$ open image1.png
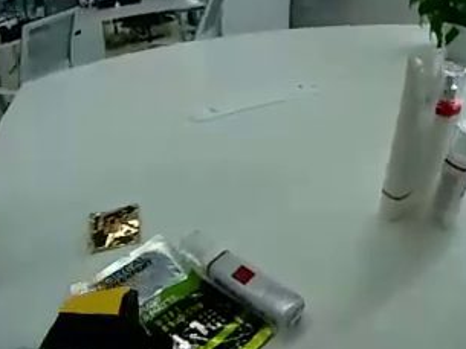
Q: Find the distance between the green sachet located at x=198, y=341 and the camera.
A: Roughly 23.7 centimeters.
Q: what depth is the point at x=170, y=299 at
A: Maybe 27.2 centimeters.
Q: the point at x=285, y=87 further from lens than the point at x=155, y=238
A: yes
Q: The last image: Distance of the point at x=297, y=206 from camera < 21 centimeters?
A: no
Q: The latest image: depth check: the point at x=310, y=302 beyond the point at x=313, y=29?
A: no
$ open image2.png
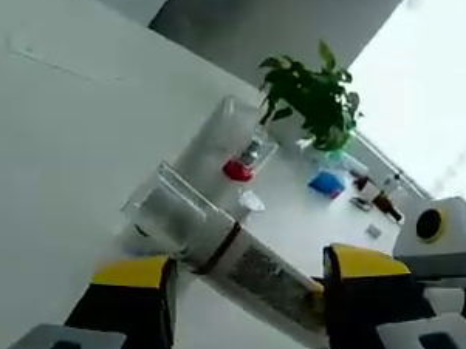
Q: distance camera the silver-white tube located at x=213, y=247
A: Looks like 12.8 centimeters.
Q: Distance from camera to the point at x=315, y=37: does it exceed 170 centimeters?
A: yes
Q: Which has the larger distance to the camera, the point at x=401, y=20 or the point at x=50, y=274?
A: The more distant is the point at x=401, y=20.
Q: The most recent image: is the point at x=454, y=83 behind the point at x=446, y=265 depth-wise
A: yes
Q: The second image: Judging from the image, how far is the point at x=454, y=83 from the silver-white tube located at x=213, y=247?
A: Best guess: 261.9 centimeters.
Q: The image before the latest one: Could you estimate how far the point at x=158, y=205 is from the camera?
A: Looks like 38.6 centimeters.
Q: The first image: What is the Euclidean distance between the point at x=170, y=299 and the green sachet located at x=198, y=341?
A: Just about 4.9 centimeters.
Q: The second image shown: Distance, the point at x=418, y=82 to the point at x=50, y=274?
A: My estimate is 262.4 centimeters.
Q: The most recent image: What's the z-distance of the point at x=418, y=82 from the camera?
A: Maybe 218.2 centimeters.
